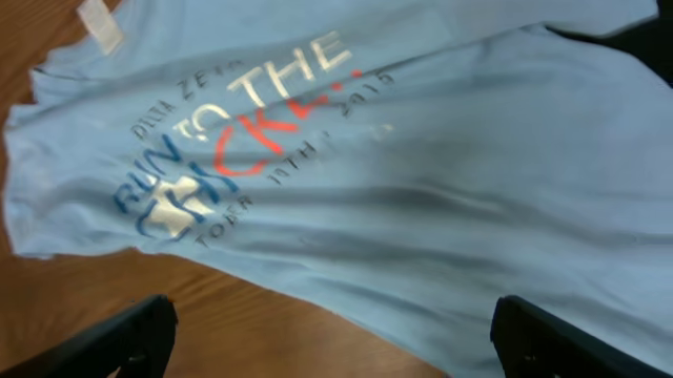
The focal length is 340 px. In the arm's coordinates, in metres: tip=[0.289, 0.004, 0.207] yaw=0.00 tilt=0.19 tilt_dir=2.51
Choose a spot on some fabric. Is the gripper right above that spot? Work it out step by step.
Fabric: pixel (393, 155)
Going straight down, the gripper lands at: (374, 152)
Error right in the image ≈ 0.017 m
Error up in the image ≈ -0.003 m
Image right, in the arm's axes = (cos(yaw), sin(yaw)) = (cos(0.00), sin(0.00)) = (1.000, 0.000)
Image up, in the arm's axes = (-sin(yaw), cos(yaw)) = (0.000, 1.000)
Move = error right × image right + error up × image up = 0.017 × (1.000, 0.000) + (-0.003) × (0.000, 1.000) = (0.017, -0.003) m
Target = tip + move = (0.289, 0.004) + (0.017, -0.003) = (0.306, 0.001) m
Distance to move = √(0.017² + (-0.003)²) = 0.017 m
Lined up (within 0.02 m)? 0.017 < 0.02, so yes
